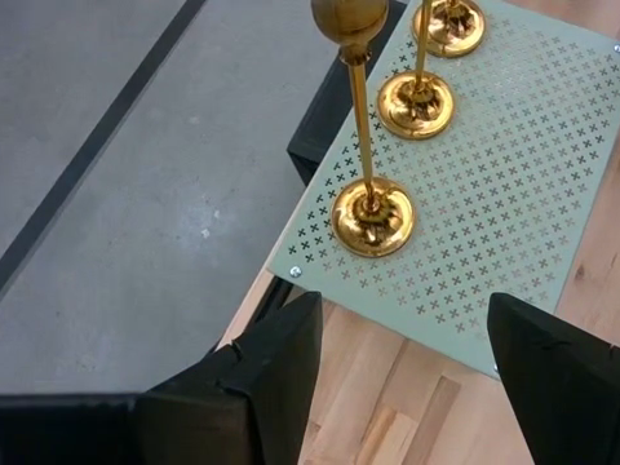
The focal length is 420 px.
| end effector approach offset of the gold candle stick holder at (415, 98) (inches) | 10.8 |
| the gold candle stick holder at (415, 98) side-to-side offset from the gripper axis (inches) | right: 1.1 |
